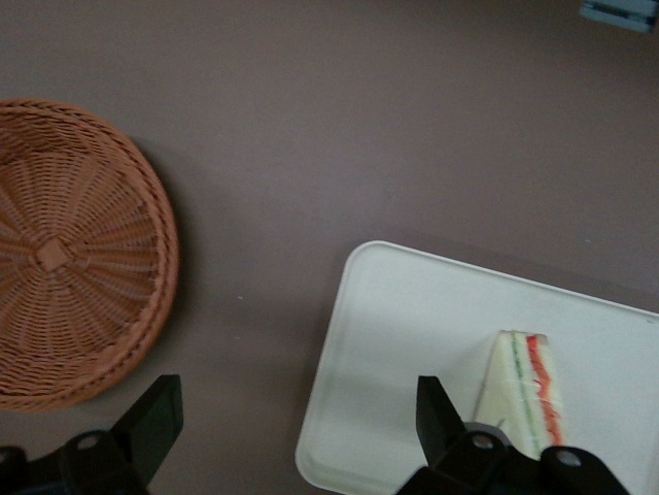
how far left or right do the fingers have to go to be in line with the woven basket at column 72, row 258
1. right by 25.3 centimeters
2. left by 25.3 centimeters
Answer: 2.
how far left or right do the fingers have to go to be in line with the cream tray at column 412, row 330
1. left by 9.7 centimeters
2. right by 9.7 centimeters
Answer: 2.
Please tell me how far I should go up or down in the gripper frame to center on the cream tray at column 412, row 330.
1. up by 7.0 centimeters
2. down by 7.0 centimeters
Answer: 2.
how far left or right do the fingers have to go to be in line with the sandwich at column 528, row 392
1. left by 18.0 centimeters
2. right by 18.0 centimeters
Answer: 2.
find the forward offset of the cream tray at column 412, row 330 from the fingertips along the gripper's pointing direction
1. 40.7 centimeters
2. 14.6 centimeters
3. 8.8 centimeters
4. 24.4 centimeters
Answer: 4.
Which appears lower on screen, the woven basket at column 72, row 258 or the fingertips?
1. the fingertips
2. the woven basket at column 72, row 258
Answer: 1.
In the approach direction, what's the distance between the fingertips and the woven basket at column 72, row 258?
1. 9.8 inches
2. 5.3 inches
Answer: 1.
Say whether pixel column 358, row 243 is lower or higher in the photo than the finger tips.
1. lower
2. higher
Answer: 2.
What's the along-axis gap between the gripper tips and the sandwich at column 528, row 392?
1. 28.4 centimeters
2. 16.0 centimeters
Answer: 2.
